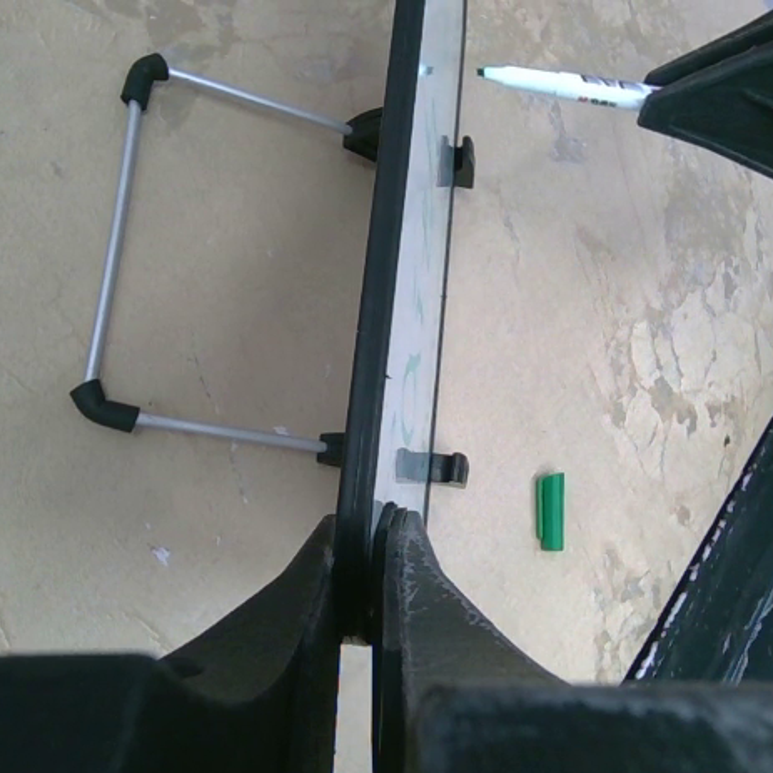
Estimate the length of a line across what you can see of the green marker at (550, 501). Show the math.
Physical span ≈ 3.9 cm
Endpoints: (550, 474), (550, 550)
Apparent span = 550 - 474 = 76 px
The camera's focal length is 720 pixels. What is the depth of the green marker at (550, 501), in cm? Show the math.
Distance from the camera = focal length × physical span / apparent span = 720 × 3.9 / 76 = 36.9 cm
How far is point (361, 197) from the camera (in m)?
0.36
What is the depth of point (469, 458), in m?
0.37
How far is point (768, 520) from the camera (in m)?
0.49
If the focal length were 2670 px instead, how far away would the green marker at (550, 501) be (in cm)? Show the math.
Distance from the camera = focal length × physical span / apparent span = 2670 × 3.9 / 76 = 137.0 cm
